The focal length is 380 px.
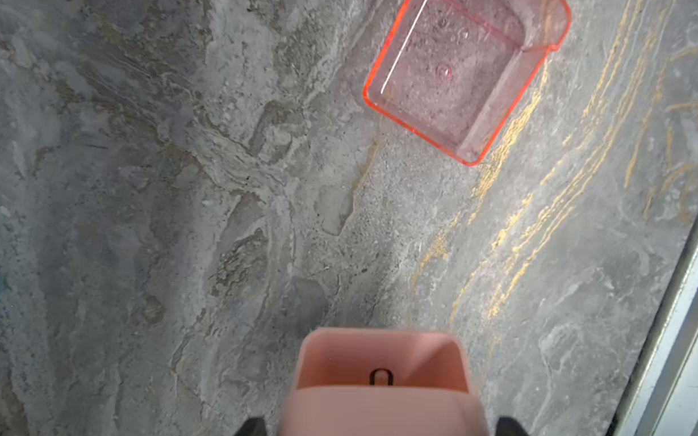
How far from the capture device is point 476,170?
0.169 meters

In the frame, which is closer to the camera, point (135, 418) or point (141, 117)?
point (141, 117)

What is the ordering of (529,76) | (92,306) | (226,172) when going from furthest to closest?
1. (92,306)
2. (226,172)
3. (529,76)

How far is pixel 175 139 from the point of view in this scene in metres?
0.178

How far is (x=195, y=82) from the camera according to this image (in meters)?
0.171

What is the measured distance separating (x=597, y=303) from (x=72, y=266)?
25.8 centimetres

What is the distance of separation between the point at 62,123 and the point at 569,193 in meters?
0.228

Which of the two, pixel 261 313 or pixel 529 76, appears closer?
pixel 529 76

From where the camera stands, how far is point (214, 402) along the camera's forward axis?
211 mm

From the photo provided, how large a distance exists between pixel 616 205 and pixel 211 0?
0.196 metres

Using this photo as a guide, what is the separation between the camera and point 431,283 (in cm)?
18.4

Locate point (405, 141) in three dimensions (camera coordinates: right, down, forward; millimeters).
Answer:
(26, -32, 169)

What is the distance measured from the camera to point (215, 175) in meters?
0.180

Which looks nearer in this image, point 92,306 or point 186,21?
point 186,21

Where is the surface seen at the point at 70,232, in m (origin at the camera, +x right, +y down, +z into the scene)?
(-0.130, 0.007, 0.193)

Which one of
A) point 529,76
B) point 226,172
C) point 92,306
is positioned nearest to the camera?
point 529,76

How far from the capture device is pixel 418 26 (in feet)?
0.515

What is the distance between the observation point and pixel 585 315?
0.181 metres

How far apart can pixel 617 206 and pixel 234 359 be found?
0.202 m

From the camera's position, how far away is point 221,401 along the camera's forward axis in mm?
210

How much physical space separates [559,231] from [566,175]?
25 mm

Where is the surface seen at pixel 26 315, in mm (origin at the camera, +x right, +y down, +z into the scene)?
(-160, 46, 207)

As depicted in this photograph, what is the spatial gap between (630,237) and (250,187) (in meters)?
0.181
